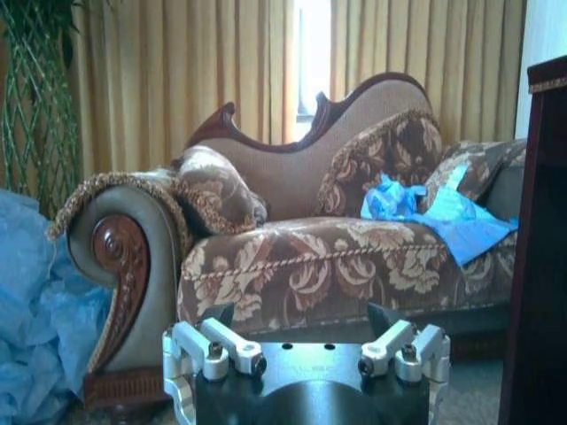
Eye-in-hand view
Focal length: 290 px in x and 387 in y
**Question:** Find how much deeper pixel (136,23) is than pixel (407,121) in this image. No need to be exact.
**Answer:** 430 millimeters.

**Question:** pixel (280,383) vs pixel (154,373), which is further away
**Answer:** Pixel (154,373).

**Question:** Please tell me whether pixel (360,328) or pixel (233,84) is farther from the camera.
**Answer:** Pixel (233,84).

